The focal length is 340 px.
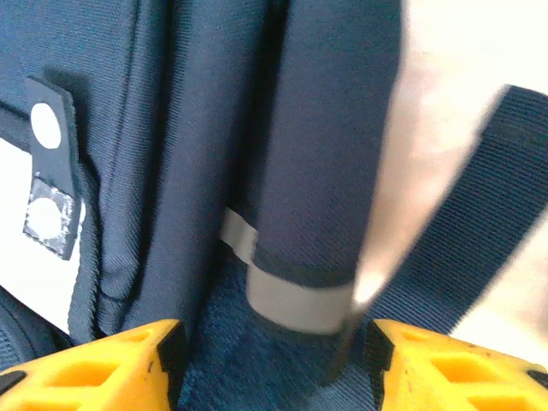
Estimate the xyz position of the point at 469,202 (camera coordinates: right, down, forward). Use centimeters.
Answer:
(5.9, -0.2, 10.0)

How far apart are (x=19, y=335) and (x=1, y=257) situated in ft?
0.104

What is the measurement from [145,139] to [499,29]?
0.109 m

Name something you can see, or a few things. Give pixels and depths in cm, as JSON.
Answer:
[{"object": "dark strap", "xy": [479, 214], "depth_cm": 9.9}]

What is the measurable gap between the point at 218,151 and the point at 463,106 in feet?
0.243

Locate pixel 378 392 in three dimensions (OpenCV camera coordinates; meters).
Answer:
(0.026, 0.047, 0.085)

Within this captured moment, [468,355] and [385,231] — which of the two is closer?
[468,355]

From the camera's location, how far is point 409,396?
0.066 metres

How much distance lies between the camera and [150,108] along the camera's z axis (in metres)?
0.103

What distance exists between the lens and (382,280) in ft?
0.371

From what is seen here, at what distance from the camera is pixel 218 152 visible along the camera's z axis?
96 mm

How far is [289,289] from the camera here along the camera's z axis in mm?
82

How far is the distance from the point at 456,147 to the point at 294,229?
0.060 meters

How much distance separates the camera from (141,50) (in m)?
0.099

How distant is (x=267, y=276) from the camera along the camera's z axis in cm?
8.4

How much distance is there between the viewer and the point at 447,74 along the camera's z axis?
0.102 m

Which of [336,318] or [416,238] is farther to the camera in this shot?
[416,238]
